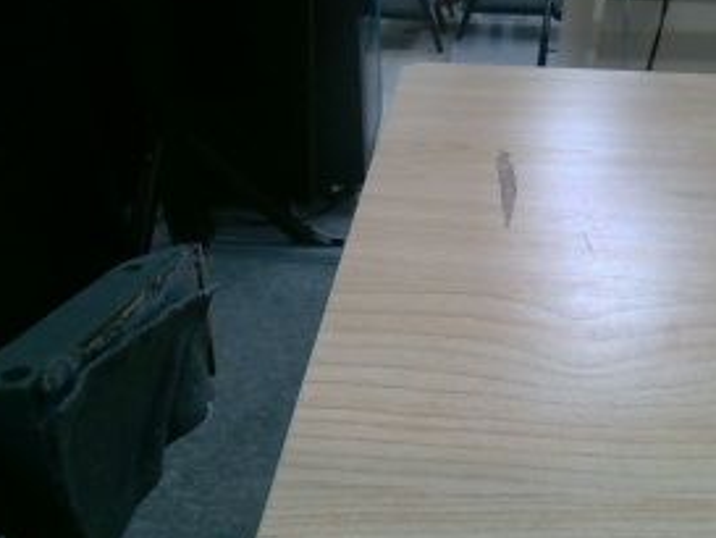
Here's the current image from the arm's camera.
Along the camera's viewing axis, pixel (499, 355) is 20.4 cm out.
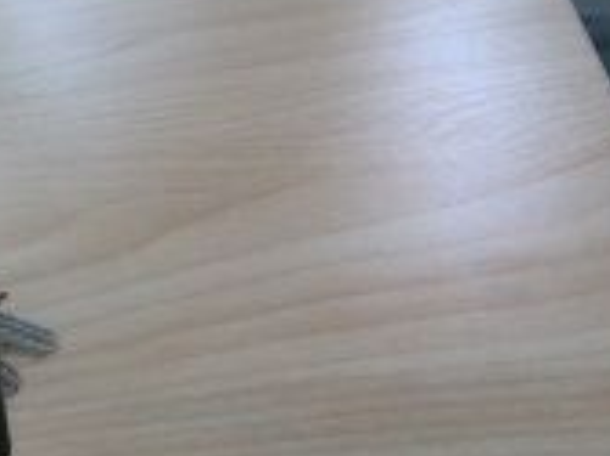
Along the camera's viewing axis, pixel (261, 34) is 28.0 cm out.
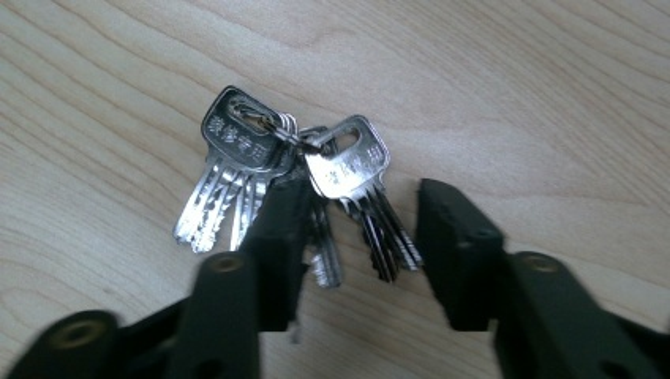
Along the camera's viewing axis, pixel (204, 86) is 10.7 cm out.
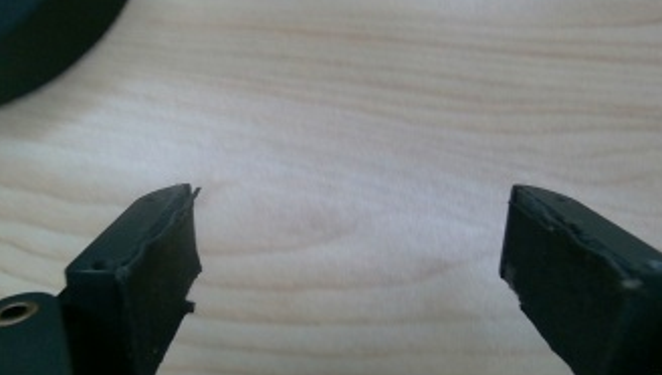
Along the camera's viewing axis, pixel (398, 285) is 13.9 cm out.
